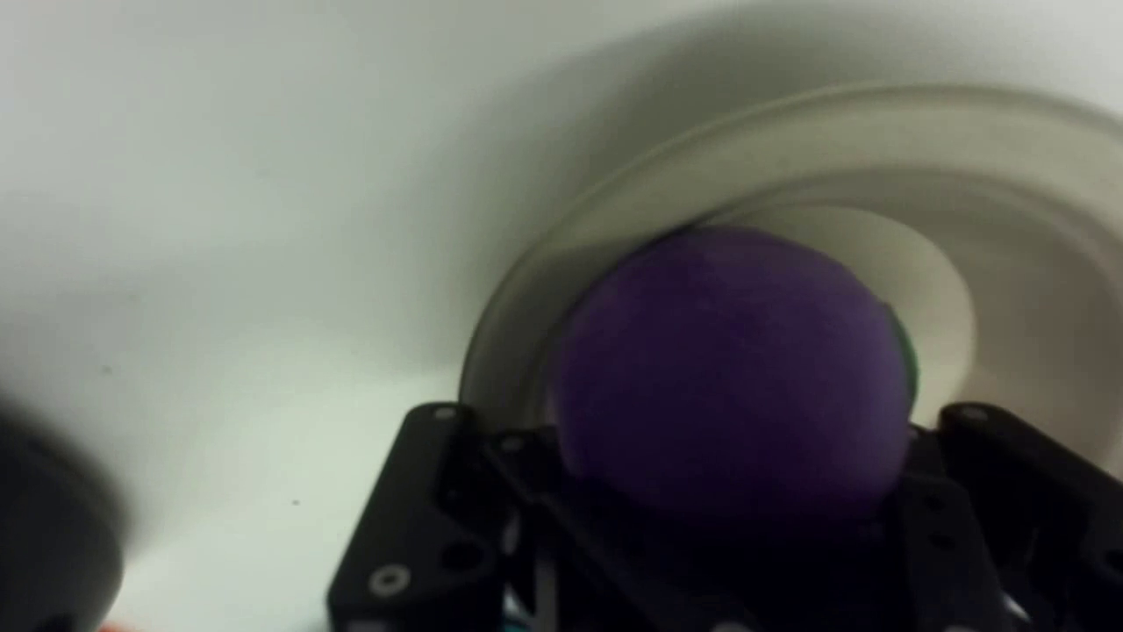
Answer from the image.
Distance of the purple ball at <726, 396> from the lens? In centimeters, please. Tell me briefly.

The purple ball at <726, 396> lies at roughly 9.3 cm from the camera.

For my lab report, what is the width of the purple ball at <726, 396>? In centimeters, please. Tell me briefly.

Edge to edge, the purple ball at <726, 396> spans 5.7 cm.

